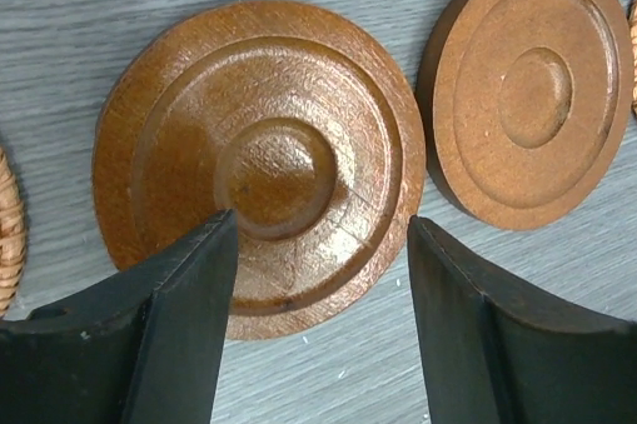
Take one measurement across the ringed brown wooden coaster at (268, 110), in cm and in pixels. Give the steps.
True span ≈ 10.8 cm
Edge pixels: (124, 75), (399, 248)
Apparent span = √((399 - 124)² + (248 - 75)²) = 325 px
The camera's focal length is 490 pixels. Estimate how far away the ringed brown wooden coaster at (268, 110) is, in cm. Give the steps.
Distance from the camera = focal length × true span / apparent span = 490 × 10.8 / 325 = 16.3 cm
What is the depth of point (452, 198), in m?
0.19
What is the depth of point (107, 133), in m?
0.13
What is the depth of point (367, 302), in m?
0.19
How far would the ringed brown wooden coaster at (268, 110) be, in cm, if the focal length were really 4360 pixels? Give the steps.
Distance from the camera = focal length × true span / apparent span = 4360 × 10.8 / 325 = 144.9 cm
